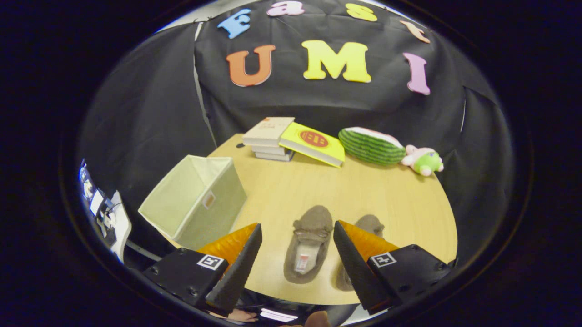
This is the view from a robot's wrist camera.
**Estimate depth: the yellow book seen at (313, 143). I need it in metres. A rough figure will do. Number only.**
0.57

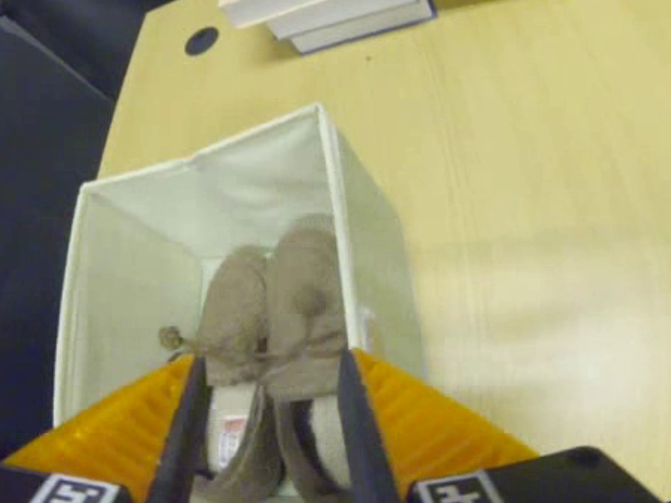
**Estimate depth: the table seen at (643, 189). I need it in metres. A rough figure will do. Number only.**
0.32

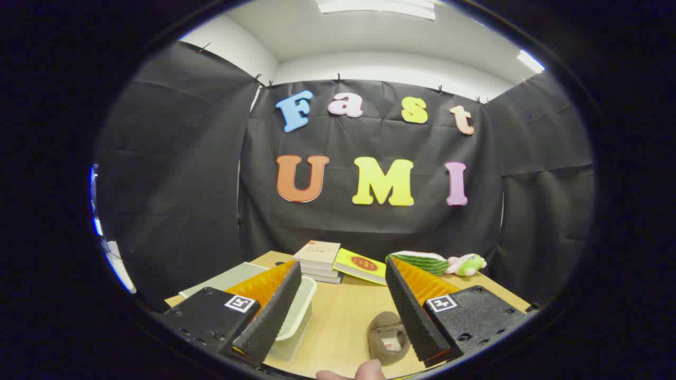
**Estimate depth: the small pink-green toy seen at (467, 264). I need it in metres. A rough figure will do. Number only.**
0.54

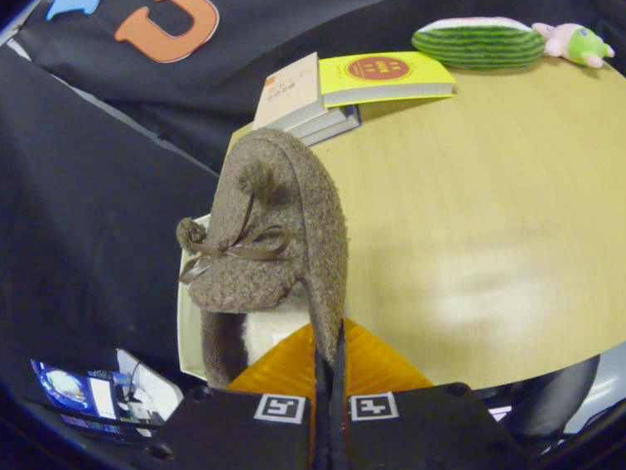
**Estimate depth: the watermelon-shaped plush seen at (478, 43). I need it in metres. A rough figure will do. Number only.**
0.30

